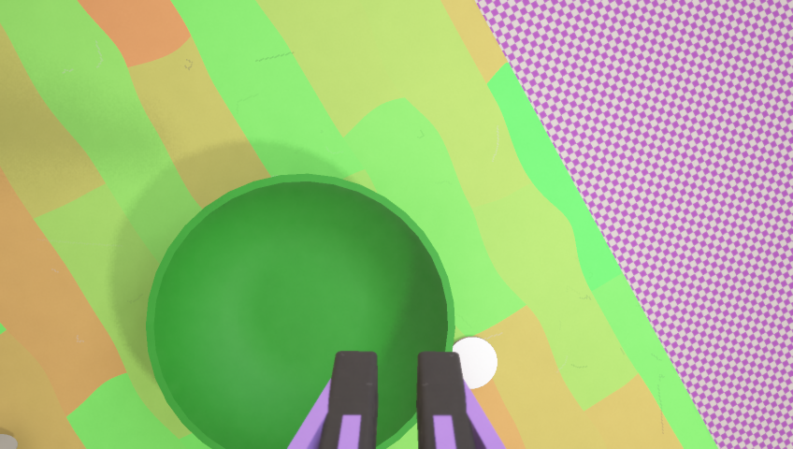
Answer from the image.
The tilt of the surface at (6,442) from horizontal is 90 deg.
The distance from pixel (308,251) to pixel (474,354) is 94 mm.
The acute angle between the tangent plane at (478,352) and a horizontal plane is 0 deg.
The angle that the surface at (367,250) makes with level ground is 30 deg.
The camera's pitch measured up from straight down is 6 deg.
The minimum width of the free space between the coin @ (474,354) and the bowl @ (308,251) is 22 mm.
